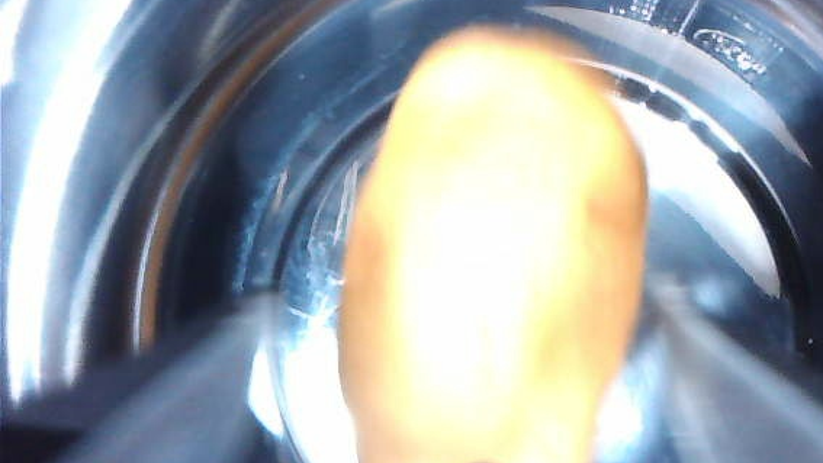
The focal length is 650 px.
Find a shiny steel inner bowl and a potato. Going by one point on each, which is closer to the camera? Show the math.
Shiny steel inner bowl: at (132, 118), depth ≈ 13.5 cm
Potato: at (494, 308), depth ≈ 8.8 cm
Compare the depths: 8.8 < 13.5
Closer: potato
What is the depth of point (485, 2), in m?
0.147
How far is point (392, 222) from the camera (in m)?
0.092
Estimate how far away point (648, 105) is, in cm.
16.7
